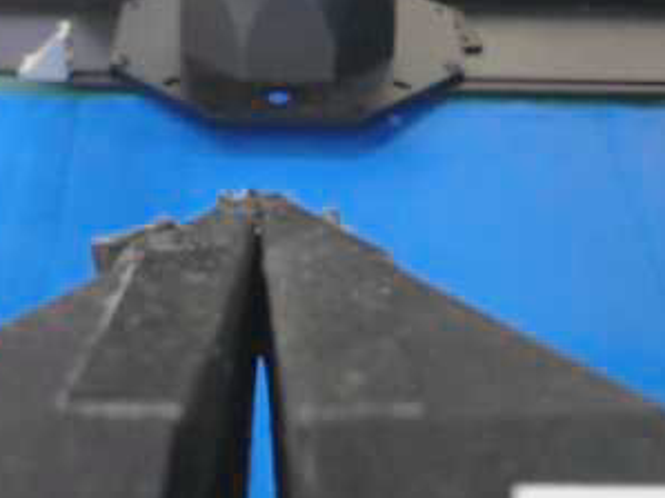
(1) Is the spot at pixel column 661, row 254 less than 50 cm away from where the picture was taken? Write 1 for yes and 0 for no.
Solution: 0
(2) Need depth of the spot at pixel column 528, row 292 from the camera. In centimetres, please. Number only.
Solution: 66.3
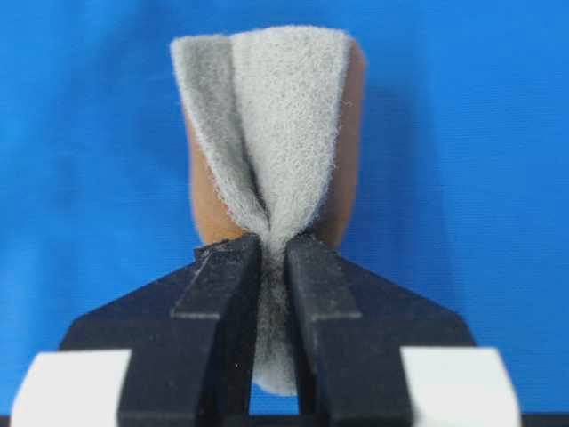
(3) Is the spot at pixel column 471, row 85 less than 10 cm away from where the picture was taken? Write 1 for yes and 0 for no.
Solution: 0
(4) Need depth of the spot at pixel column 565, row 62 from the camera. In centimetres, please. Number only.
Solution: 18.9
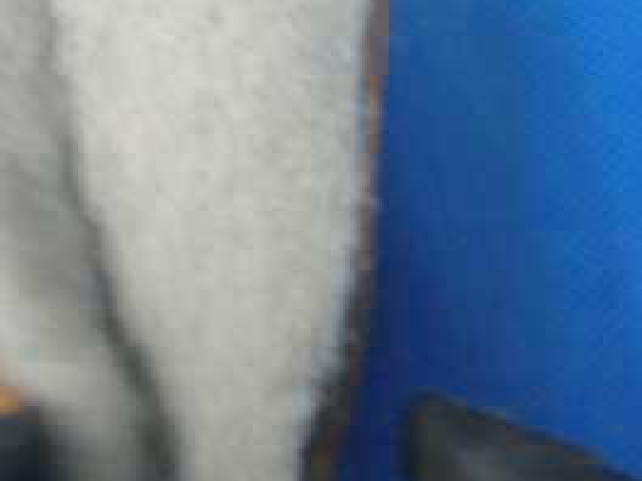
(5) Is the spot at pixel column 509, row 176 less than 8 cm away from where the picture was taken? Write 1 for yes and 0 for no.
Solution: 0
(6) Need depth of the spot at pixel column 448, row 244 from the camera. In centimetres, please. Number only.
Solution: 17.3
